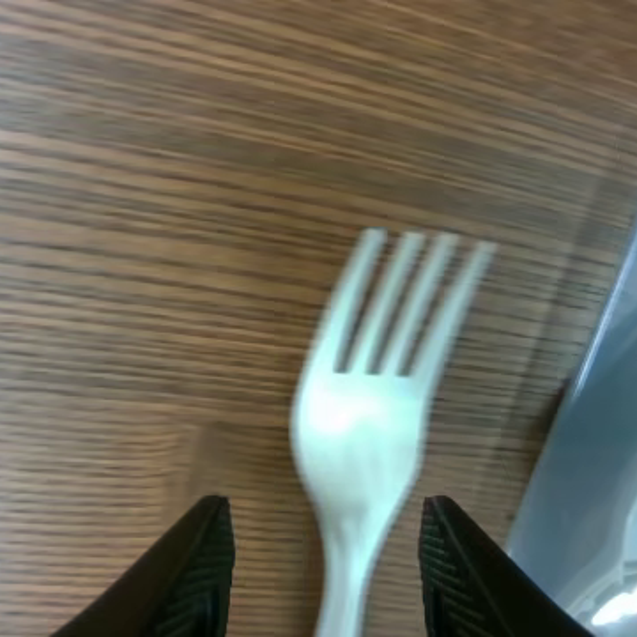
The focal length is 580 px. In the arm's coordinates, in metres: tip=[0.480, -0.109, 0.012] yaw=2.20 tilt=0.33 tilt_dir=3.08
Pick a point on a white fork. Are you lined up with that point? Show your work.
White fork: pixel (363, 391)
Going straight down, the gripper lands at: (304, 467)
Offset right in the picture ≈ 0.012 m
Offset up in the picture ≈ 0.015 m
Picture right, in the arm's axes = (cos(yaw), sin(yaw)) = (cos(2.20), sin(2.20)) = (-0.589, 0.808)
Picture up, in the arm's axes = (-sin(yaw), cos(yaw)) = (-0.808, -0.589)
Move = offset right × picture right + offset up × picture up = 0.012 × (-0.589, 0.808) + 0.015 × (-0.808, -0.589) = (-0.019, 0.001) m
Target = tip + move = (0.480, -0.109) + (-0.019, 0.001) = (0.461, -0.108) m
Length of the move = √((-0.019)² + 0.001²) = 0.019 m
Lined up (within 0.02 m)? 0.019 < 0.02, so yes
